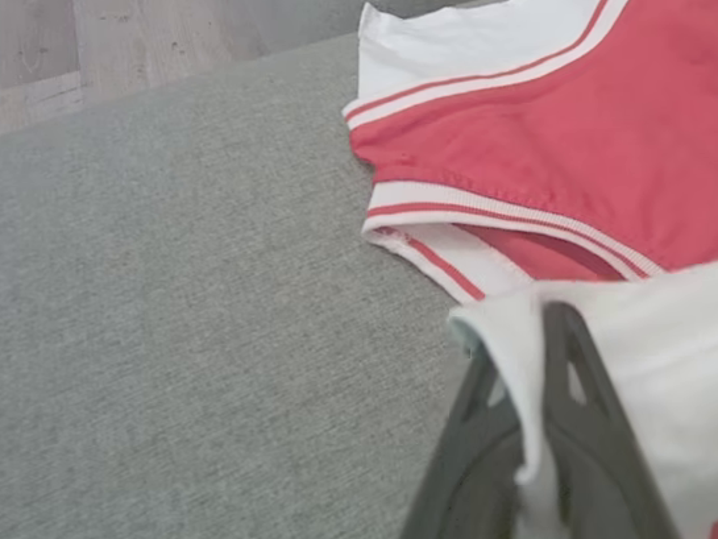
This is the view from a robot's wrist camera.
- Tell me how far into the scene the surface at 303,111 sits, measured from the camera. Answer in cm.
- about 29.1 centimetres
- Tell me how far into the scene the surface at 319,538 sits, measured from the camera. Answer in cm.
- about 16.2 centimetres
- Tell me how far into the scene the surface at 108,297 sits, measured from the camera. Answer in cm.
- about 23.1 centimetres
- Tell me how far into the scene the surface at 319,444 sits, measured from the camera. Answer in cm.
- about 17.8 centimetres
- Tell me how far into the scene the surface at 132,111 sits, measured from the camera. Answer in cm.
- about 32.7 centimetres
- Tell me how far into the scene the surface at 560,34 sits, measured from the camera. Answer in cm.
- about 28.4 centimetres
